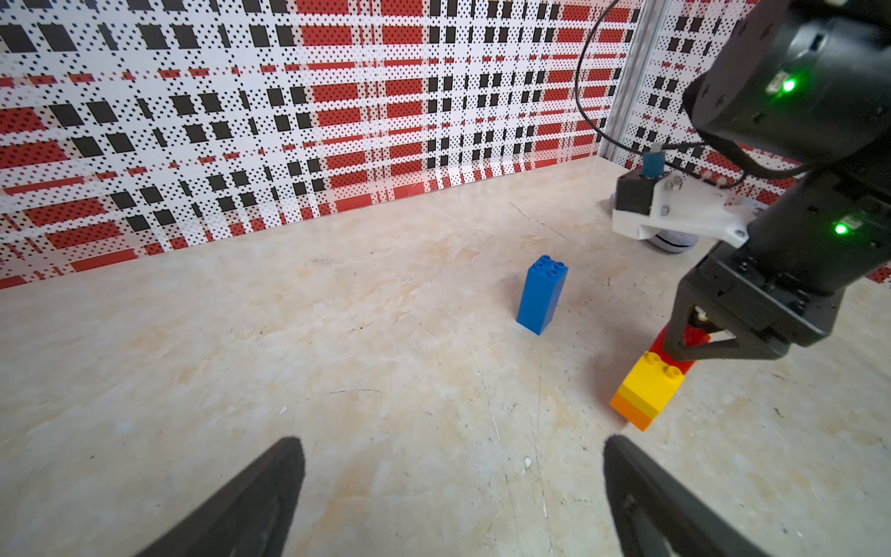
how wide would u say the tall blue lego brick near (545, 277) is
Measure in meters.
Probably around 0.037 meters.
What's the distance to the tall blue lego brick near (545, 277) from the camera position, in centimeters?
Maybe 32.1 centimeters.
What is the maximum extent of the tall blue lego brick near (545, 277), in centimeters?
8.1 centimeters.
